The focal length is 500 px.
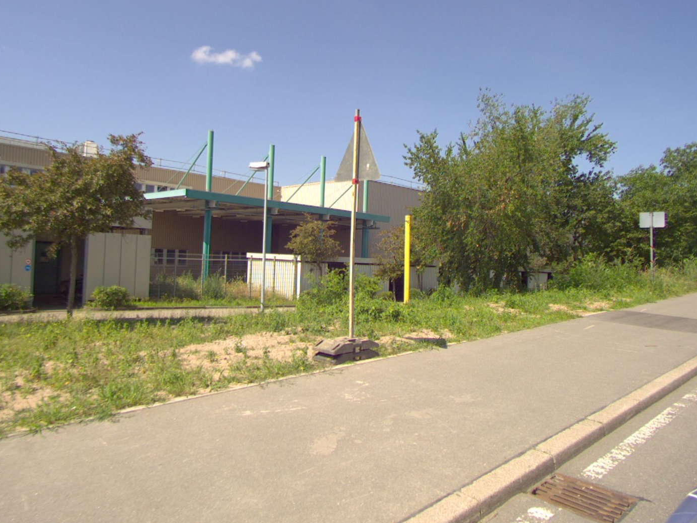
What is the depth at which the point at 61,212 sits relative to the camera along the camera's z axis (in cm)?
1125

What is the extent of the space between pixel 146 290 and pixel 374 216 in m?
21.4

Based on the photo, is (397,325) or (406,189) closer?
(397,325)

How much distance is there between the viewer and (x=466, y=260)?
56.8ft

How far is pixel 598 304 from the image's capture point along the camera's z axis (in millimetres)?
12252

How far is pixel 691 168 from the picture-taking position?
39.1m

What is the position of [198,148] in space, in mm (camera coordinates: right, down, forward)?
(-9035, -6576, 29247)

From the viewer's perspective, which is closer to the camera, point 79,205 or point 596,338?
point 596,338

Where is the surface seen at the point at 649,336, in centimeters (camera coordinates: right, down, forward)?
(496, 119, 878)

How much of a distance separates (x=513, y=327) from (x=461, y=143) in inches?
545

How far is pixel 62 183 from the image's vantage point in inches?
463

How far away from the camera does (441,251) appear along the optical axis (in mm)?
17391

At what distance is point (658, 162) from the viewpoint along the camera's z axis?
41741mm

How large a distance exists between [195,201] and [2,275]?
14.4 metres

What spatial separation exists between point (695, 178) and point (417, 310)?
119 feet

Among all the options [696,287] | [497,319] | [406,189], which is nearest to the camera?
[497,319]

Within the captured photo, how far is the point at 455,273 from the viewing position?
18.6m

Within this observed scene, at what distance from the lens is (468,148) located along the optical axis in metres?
19.6

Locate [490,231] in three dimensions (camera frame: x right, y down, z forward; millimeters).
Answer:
(4713, -976, 17207)

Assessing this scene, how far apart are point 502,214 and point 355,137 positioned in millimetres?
10497

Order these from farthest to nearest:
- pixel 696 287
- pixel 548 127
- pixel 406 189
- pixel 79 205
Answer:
pixel 406 189, pixel 696 287, pixel 548 127, pixel 79 205

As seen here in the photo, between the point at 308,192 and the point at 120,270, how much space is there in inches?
1119

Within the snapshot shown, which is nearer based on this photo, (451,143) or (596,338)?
(596,338)
